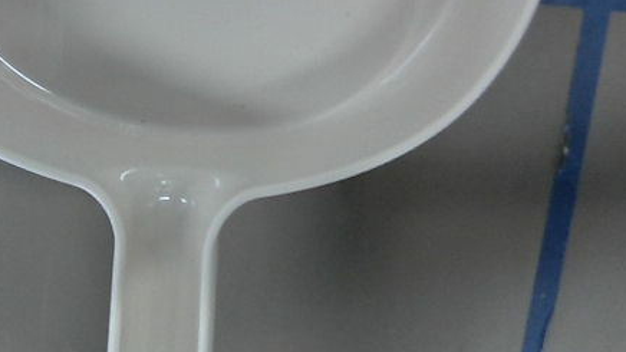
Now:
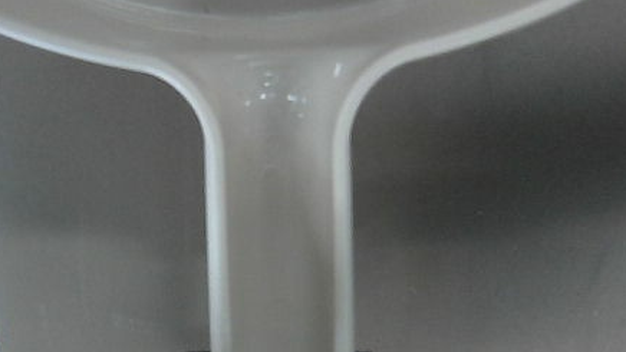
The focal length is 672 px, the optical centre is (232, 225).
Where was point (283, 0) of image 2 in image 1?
[225, 120]
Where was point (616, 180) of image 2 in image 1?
[475, 286]
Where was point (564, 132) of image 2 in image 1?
[436, 245]
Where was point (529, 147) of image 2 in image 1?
[408, 252]
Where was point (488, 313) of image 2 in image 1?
out of view
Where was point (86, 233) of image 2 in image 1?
[51, 279]
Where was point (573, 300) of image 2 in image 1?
out of view
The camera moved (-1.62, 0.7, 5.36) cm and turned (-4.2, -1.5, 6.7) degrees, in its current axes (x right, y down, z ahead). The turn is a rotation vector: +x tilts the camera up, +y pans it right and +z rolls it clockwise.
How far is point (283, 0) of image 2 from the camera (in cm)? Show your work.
Match in image 1: (225, 120)
Lens distortion: small
Without the rotation = (225, 120) rotated by (4.2, 1.5, -6.7) degrees = (227, 70)
Shift in y = 70 − 0 = 70 px
Pixels from centre = 70 − 225 = -155 px
Depth = (focal length × move down − pixels from centre × move ahead) / shift = (672 × 0.7 − (-155) × 5.36) / 70 = (470.4 − (-830.8)) / 70 = 1301.2 / 70 = 18.6 cm
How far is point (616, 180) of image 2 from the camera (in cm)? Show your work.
Match in image 1: (475, 286)
Lens distortion: small
Without the rotation = (475, 286) rotated by (4.2, 1.5, -6.7) degrees = (497, 207)
Shift in x = 497 − 616 = -119 px
Pixels from centre = 497 − 232 = 265 px
Depth = (focal length × move right − pixels from centre × move ahead) / shift = (672 × (-1.62) − 265 × 5.36) / (-119) = (-1088.64 − 1420.4) / (-119) = -2509.04 / (-119) = 21.1 cm
